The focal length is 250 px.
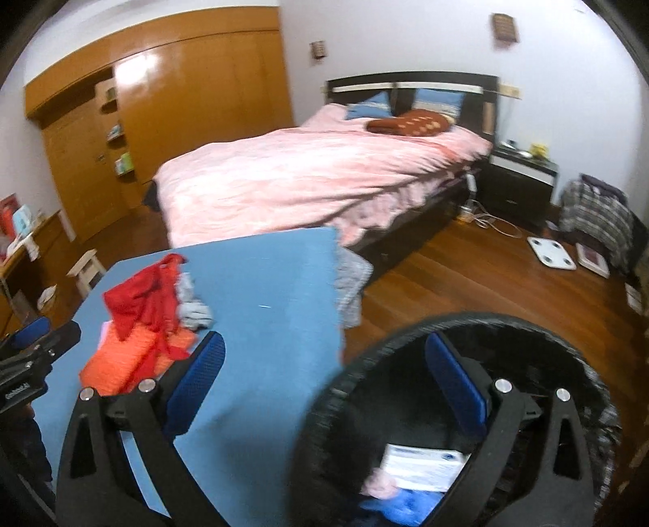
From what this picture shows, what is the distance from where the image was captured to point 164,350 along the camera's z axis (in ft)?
0.811

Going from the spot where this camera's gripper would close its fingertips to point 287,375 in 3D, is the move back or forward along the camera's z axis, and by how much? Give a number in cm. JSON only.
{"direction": "forward", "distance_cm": 10.7}

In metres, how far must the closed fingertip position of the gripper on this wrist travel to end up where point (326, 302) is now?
0.195

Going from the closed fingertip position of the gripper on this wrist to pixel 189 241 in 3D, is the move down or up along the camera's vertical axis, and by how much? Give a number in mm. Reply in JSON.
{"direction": "up", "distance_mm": 98}

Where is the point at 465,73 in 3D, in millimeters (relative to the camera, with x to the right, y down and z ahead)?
(1062, -1468, 1237)

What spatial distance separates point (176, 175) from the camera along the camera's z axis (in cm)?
97.1

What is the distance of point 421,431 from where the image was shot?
23.6 cm

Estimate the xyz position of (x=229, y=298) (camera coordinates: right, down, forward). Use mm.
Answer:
(-140, 47, 342)

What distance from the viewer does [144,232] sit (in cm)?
199.4

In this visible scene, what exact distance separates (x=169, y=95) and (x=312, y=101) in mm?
1798

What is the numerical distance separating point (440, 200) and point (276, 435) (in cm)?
127.6

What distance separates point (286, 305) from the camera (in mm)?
320

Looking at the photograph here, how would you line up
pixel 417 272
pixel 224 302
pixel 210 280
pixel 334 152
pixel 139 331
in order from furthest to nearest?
pixel 417 272
pixel 334 152
pixel 210 280
pixel 224 302
pixel 139 331

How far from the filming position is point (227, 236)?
0.584 meters

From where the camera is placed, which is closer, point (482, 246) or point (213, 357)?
point (213, 357)

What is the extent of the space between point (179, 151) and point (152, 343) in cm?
298.3

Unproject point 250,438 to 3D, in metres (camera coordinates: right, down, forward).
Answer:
(-0.069, 0.159, 0.181)

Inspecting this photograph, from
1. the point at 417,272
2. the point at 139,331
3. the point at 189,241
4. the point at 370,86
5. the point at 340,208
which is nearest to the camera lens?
the point at 139,331

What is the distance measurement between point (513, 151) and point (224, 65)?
3188mm

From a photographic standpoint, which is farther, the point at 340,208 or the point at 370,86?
the point at 370,86

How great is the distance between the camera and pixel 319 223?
2.401ft

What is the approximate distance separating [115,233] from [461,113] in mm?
3683

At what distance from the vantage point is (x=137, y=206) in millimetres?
2416

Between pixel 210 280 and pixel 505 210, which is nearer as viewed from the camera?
pixel 210 280

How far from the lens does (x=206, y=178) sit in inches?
28.19

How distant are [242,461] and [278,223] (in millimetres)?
573

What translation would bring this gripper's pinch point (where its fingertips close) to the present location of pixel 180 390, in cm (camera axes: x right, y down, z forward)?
(-5.1, 0.6, -6.3)
